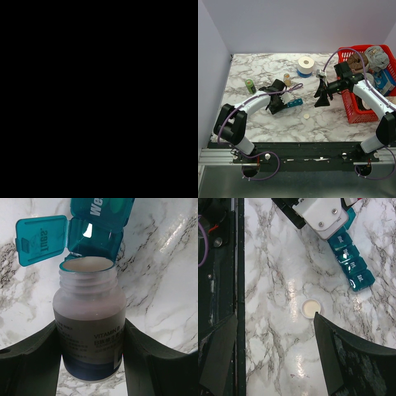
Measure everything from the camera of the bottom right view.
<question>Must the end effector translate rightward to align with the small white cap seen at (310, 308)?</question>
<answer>Yes</answer>
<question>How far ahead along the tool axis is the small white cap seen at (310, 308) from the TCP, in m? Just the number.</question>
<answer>0.116</answer>
